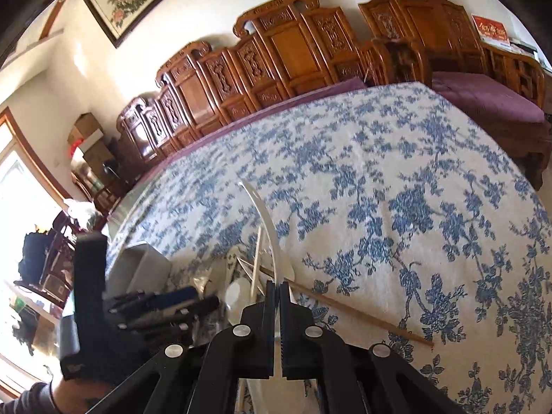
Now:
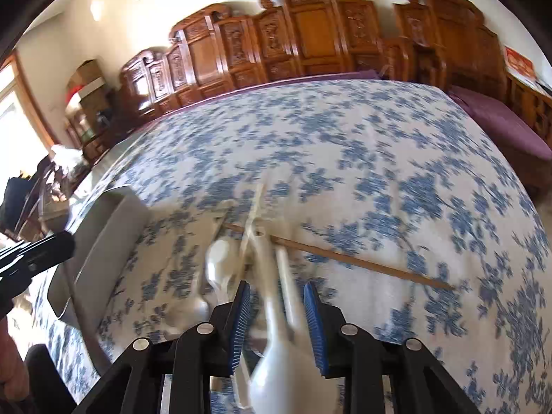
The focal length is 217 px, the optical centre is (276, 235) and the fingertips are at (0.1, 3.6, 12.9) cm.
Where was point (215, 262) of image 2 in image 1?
[231, 303]
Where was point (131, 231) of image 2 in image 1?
[156, 282]
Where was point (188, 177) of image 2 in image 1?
[199, 226]
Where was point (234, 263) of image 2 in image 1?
[247, 302]
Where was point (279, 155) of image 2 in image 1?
[277, 194]
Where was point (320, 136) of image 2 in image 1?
[311, 167]
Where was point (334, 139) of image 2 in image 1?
[325, 167]
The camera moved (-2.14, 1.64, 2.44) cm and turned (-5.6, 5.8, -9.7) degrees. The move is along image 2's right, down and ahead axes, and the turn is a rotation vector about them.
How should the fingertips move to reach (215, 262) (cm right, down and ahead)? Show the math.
Match in image 1: (231, 303)
Lens distortion: too large to triangulate
Depth by eye ≈ 17.0 cm
Right of the camera ≈ -5.0 cm
Down from the camera ≈ 2.2 cm
Offset = (right, down, depth) - fingertips = (-5.0, 2.2, 17.0) - (0.1, 3.6, 12.9) = (-5.1, -1.4, 4.1) cm
Would closing now pinch that exact spot? no
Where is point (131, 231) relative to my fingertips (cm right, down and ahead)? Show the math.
Match in image 1: (156, 282)
Lens distortion: too large to triangulate
Depth by eye ≈ 24.0 cm
Right of the camera ≈ -19.3 cm
Down from the camera ≈ -0.6 cm
Offset = (right, down, depth) - fingertips = (-19.3, -0.6, 24.0) - (0.1, 3.6, 12.9) = (-19.4, -4.2, 11.1) cm
Would closing now pinch that exact spot? no
